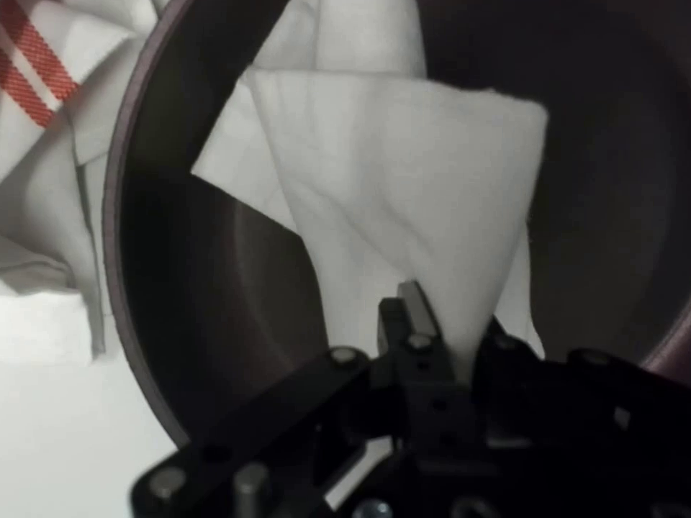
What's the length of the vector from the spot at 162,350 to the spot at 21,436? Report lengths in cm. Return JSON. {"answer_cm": 13.3}
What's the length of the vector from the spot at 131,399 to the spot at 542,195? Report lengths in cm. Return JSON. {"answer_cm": 23.8}
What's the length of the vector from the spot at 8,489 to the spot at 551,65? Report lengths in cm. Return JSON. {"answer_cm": 36.6}
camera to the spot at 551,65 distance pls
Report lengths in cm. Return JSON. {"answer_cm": 24.3}
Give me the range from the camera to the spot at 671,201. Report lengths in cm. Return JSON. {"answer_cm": 26.0}
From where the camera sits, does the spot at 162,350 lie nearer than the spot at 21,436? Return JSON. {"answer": true}
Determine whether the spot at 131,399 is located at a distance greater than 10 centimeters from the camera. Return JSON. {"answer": true}
